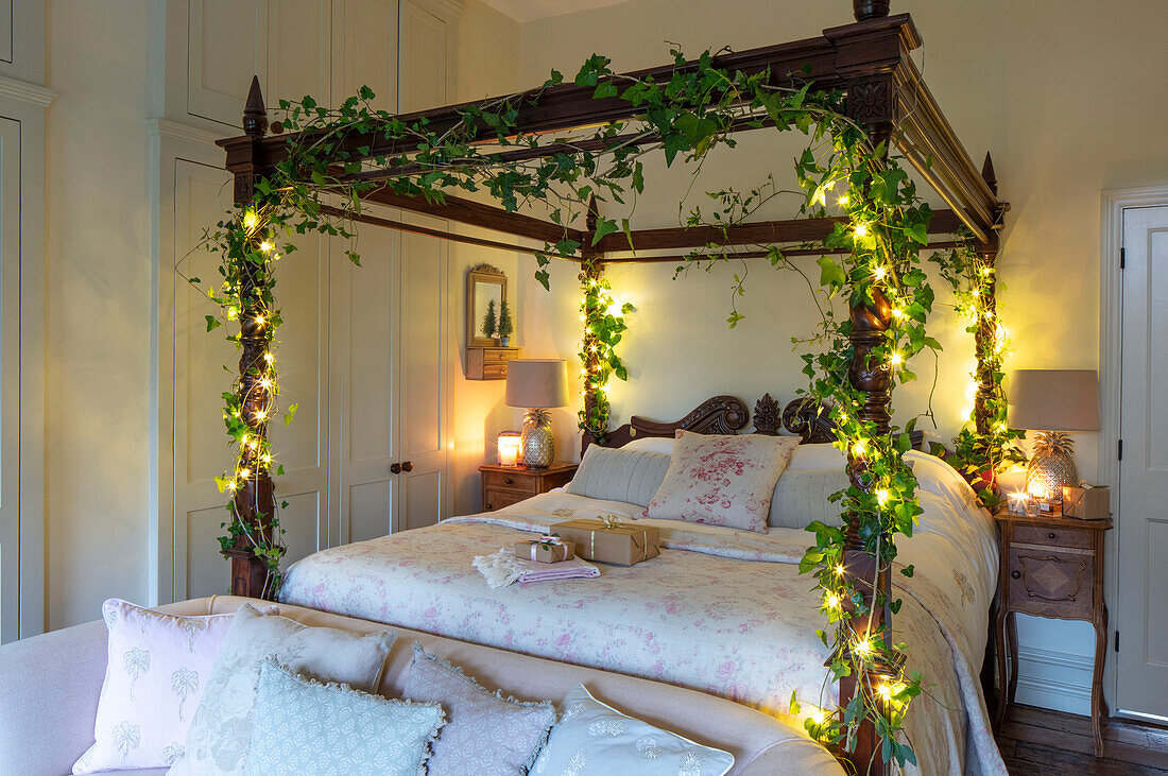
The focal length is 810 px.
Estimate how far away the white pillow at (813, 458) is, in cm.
385.0
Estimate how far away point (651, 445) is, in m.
4.488
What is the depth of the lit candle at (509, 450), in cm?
509.4
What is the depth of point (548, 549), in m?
2.725
